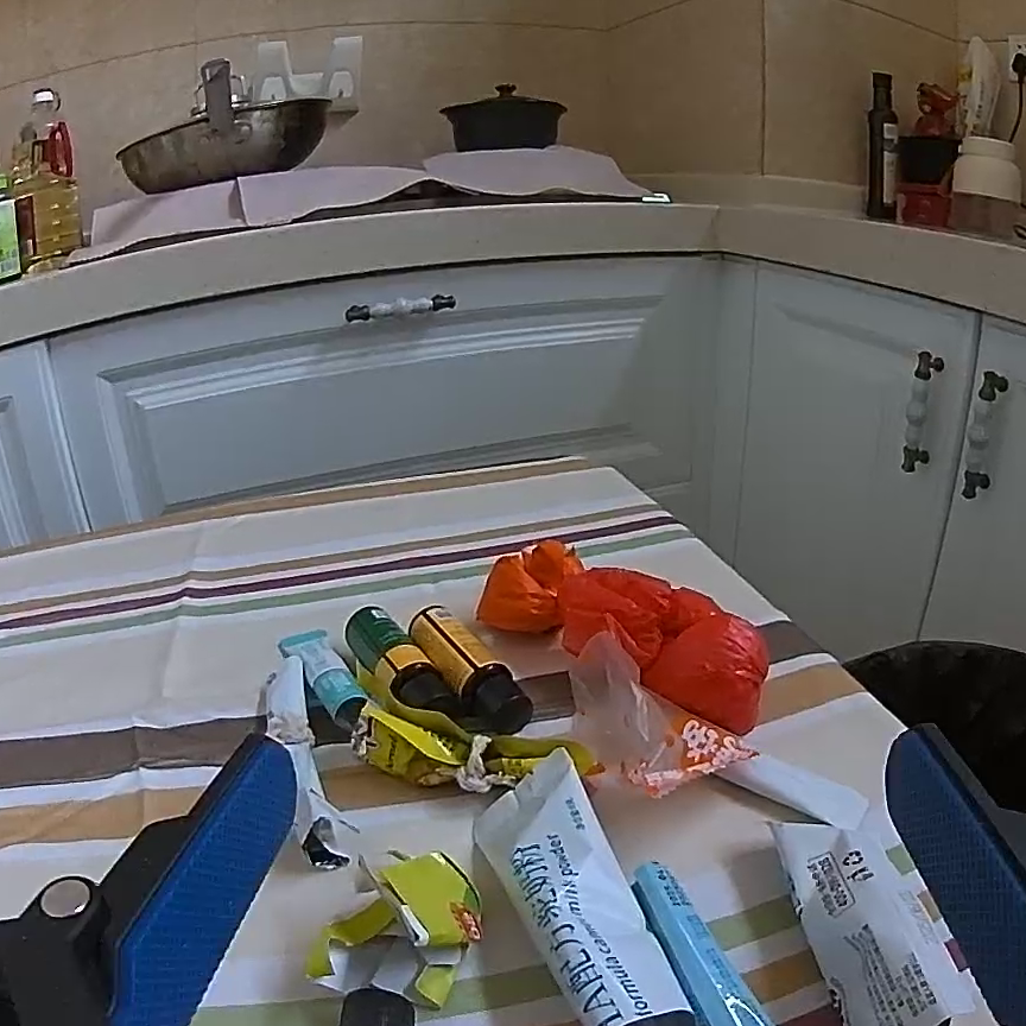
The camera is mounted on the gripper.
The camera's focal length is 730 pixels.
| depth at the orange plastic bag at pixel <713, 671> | 0.254 m |
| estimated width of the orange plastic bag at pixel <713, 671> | 0.038 m |
